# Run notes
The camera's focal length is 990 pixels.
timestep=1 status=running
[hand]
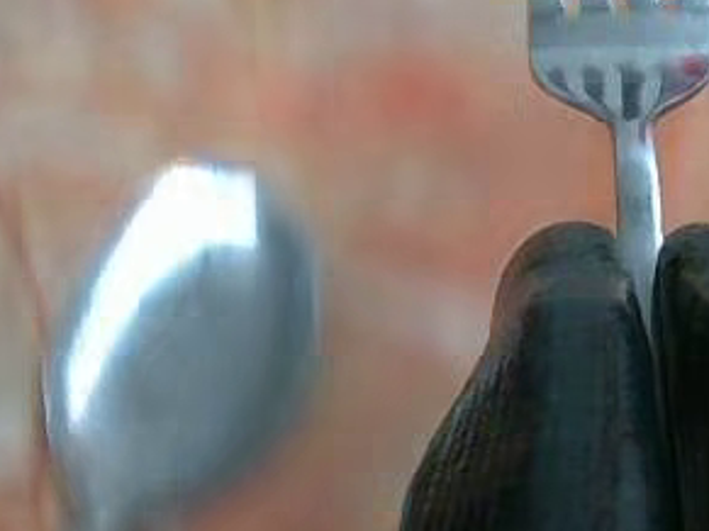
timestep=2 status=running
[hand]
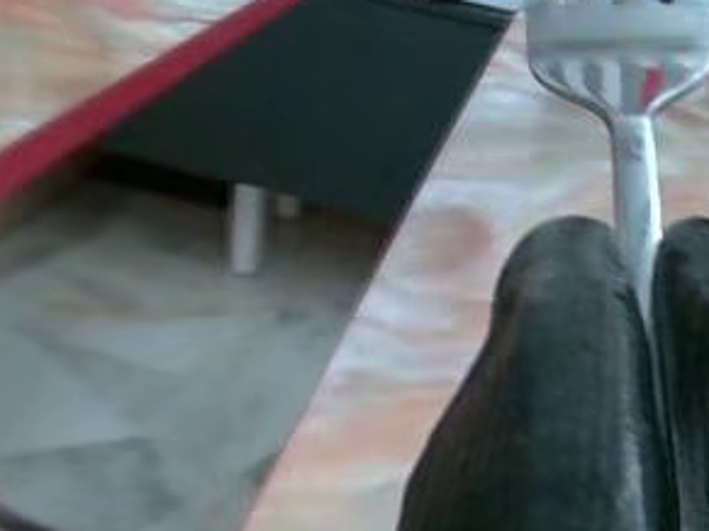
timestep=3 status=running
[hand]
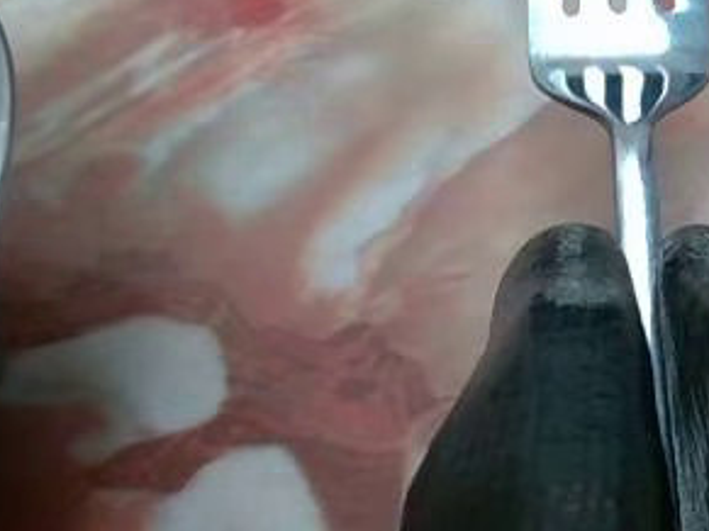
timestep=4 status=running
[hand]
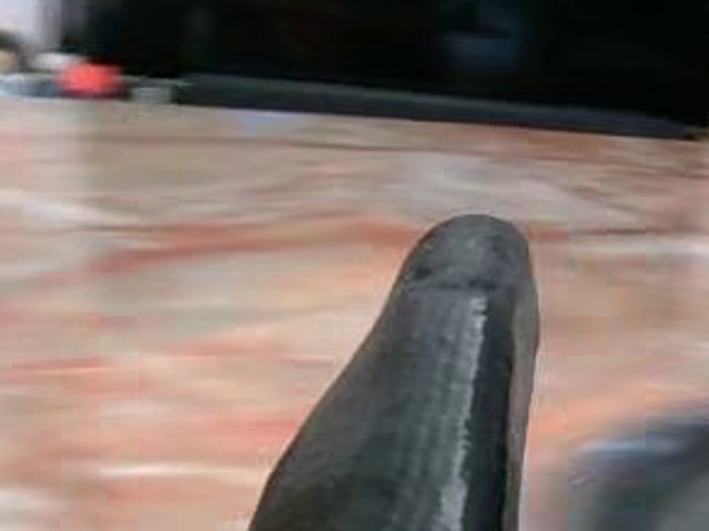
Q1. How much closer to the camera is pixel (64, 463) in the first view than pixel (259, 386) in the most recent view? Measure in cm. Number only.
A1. 21.6

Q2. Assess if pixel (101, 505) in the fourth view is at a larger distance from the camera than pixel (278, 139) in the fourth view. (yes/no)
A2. no

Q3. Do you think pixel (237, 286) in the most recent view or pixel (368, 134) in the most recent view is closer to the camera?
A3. pixel (237, 286) in the most recent view

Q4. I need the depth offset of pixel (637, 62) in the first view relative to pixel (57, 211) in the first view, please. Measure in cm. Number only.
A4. -7.8

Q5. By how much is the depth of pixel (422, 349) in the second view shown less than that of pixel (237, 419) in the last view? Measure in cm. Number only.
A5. 5.0

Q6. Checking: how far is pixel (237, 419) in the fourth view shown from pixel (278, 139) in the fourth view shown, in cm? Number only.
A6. 51.8

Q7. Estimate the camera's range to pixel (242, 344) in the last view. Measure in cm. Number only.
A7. 40.2

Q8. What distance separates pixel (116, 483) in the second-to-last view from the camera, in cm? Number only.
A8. 12.5

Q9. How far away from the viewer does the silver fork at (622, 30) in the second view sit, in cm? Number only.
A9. 12.2

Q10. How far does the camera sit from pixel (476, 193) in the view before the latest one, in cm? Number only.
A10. 14.7

